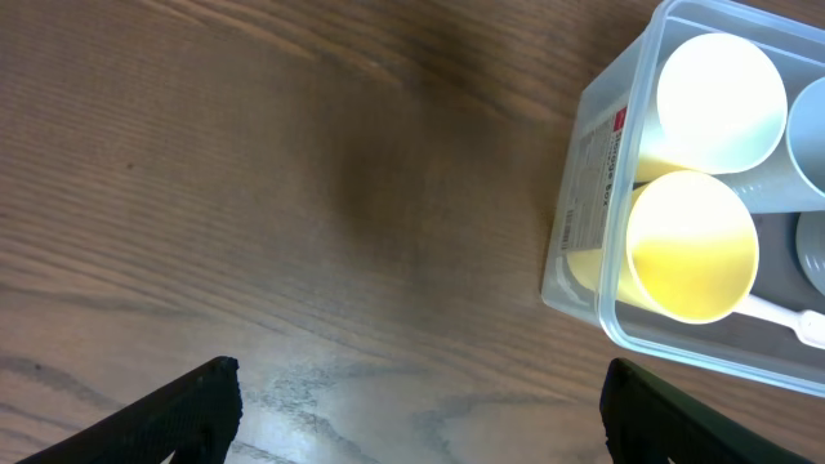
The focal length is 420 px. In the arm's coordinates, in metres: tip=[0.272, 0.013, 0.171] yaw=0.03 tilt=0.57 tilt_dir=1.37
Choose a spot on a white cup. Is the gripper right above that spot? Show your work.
White cup: pixel (717, 110)
Where the gripper would land: (373, 310)
Gap right in the picture ≈ 0.177 m
Gap up in the picture ≈ 0.113 m
Picture right, in the arm's axes = (cos(yaw), sin(yaw)) = (cos(0.03), sin(0.03)) = (1.000, 0.030)
Picture up, in the arm's axes = (-sin(yaw), cos(yaw)) = (-0.030, 1.000)
Move = gap right · picture right + gap up · picture up = 0.177 · (1.000, 0.030) + 0.113 · (-0.030, 1.000) = (0.174, 0.118) m
Target = tip + move = (0.272, 0.013) + (0.174, 0.118) = (0.446, 0.131) m
Distance to move = √(0.174² + 0.118²) = 0.210 m
Lined up (within 0.02 m)? 0.210 ≥ 0.02, so no
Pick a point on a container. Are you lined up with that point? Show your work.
Container: pixel (743, 347)
Where the gripper would land: (373, 310)
Gap right in the picture ≈ 0.274 m
Gap up in the picture ≈ -0.028 m
Picture right, in the arm's axes = (cos(yaw), sin(yaw)) = (cos(0.03), sin(0.03)) = (1.000, 0.030)
Picture up, in the arm's axes = (-sin(yaw), cos(yaw)) = (-0.030, 1.000)
Move = gap right · picture right + gap up · picture up = 0.274 · (1.000, 0.030) + (-0.028) · (-0.030, 1.000) = (0.275, -0.020) m
Target = tip + move = (0.272, 0.013) + (0.275, -0.020) = (0.547, -0.007) m
Distance to move = √(0.275² + (-0.020)²) = 0.276 m
Lined up (within 0.02 m)? 0.276 ≥ 0.02, so no
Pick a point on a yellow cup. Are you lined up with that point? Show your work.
Yellow cup: pixel (691, 246)
Where the gripper would land: (373, 310)
Gap right in the picture ≈ 0.179 m
Gap up in the picture ≈ 0.041 m
Picture right, in the arm's axes = (cos(yaw), sin(yaw)) = (cos(0.03), sin(0.03)) = (1.000, 0.030)
Picture up, in the arm's axes = (-sin(yaw), cos(yaw)) = (-0.030, 1.000)
Move = gap right · picture right + gap up · picture up = 0.179 · (1.000, 0.030) + 0.041 · (-0.030, 1.000) = (0.178, 0.046) m
Target = tip + move = (0.272, 0.013) + (0.178, 0.046) = (0.450, 0.059) m
Distance to move = √(0.178² + 0.046²) = 0.184 m
Lined up (within 0.02 m)? 0.184 ≥ 0.02, so no
